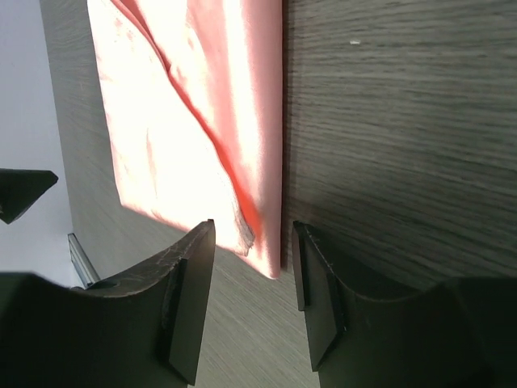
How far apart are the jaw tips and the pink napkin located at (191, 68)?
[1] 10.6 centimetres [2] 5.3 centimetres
1
